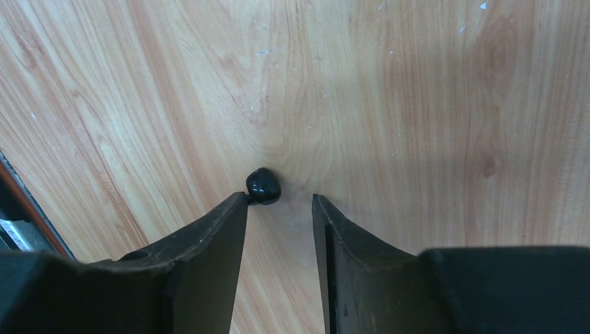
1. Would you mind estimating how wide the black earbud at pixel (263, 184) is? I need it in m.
0.016 m
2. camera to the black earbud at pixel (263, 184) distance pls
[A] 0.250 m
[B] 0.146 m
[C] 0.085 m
B
